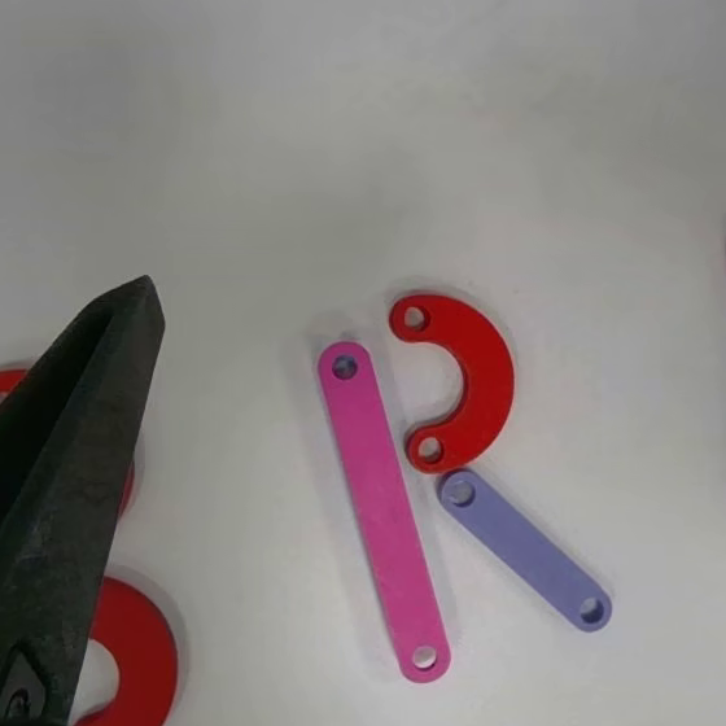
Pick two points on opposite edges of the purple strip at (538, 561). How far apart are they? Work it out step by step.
Actual size ≈ 9.0 cm
Edges: (444, 475), (606, 623)
Apparent size = √((606 - 444)² + (623 - 475)²) = 219 px
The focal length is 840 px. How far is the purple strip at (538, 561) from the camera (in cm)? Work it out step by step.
Depth = focal length · actual size / apparent size = 840 · 9.0 / 219 = 34.5 cm
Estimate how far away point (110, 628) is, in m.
0.297
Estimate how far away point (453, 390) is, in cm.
32.6
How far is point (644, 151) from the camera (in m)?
0.341
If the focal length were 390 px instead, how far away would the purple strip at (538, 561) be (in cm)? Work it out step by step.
Depth = focal length · actual size / apparent size = 390 · 9.0 / 219 = 16.0 cm
